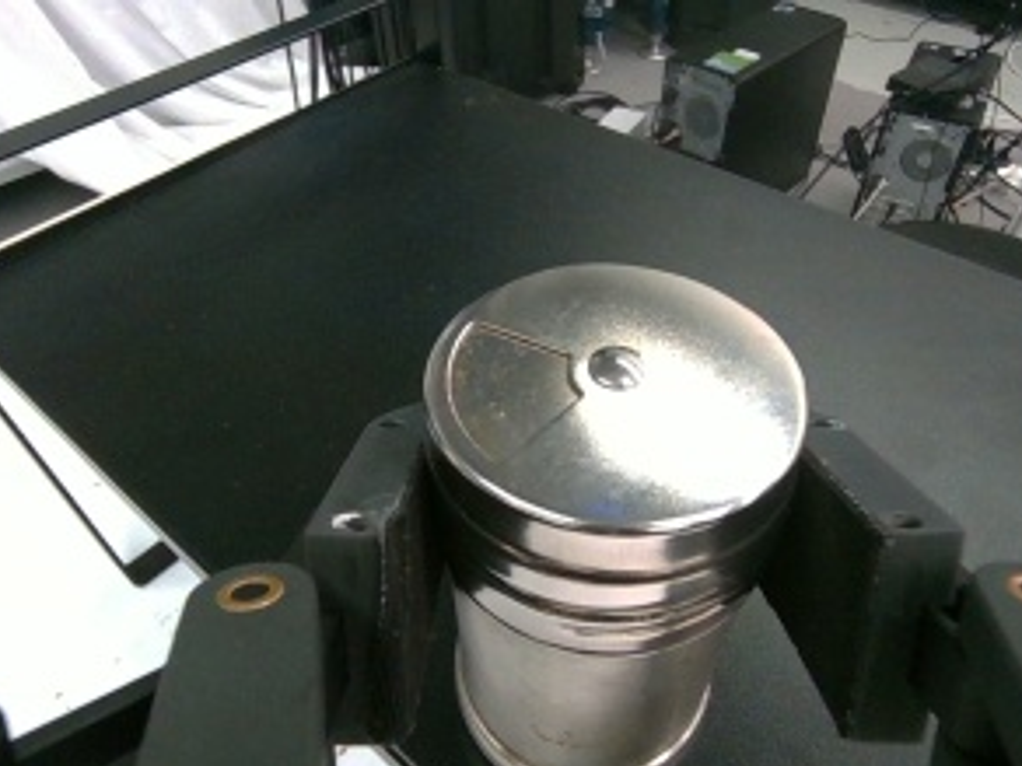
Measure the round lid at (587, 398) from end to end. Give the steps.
Real span ≈ 3.5 cm
Edges: (428, 398), (803, 398)
Apparent span = 803 - 428 = 375 px
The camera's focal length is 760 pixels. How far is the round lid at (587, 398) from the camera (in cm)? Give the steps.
Depth = focal length · real span / apparent span = 760 · 3.5 / 375 = 7.1 cm
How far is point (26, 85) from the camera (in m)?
1.444
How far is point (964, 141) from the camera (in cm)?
130.2
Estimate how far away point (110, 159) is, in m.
1.553
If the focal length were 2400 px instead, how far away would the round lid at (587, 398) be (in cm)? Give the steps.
Depth = focal length · real span / apparent span = 2400 · 3.5 / 375 = 22.4 cm
